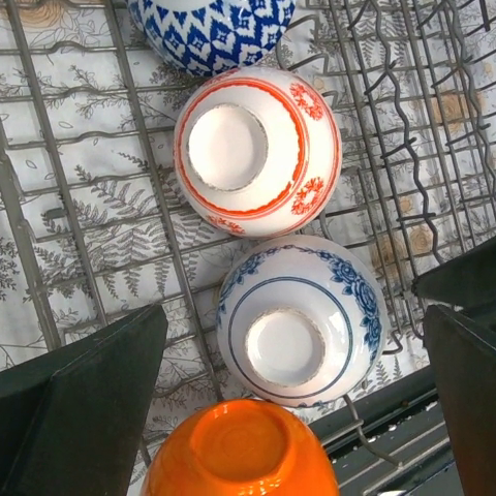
1. 6 centimetres of clearance, enough for the red-and-white bowl seen at (257, 138)? True or false?
false
2. Planning a pinch grasp: is the blue-flowered bowl seen at (303, 319) narrower than the 8 centimetres finger gap? True or false?
false
